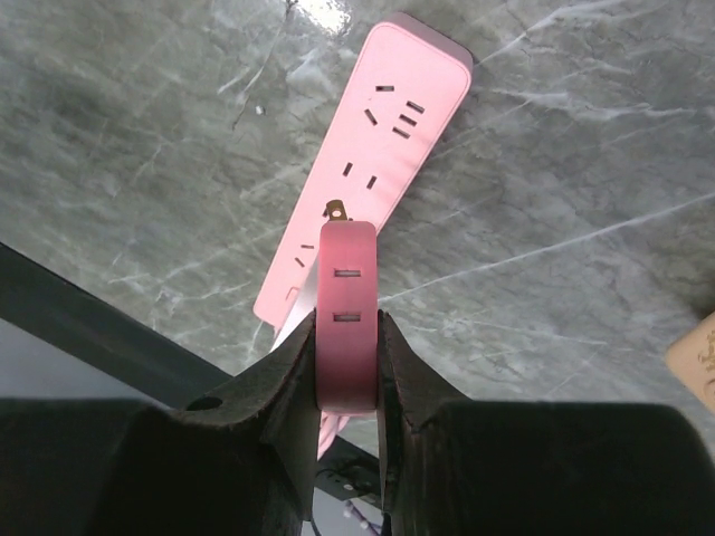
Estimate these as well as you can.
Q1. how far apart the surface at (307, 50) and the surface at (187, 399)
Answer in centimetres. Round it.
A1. 38

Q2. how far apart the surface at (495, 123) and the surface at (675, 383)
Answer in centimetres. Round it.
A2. 21

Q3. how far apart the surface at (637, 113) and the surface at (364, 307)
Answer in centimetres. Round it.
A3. 15

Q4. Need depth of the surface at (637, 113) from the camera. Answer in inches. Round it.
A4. 7

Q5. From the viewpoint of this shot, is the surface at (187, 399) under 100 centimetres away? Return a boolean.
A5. True

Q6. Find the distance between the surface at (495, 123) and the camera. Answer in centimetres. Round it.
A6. 20

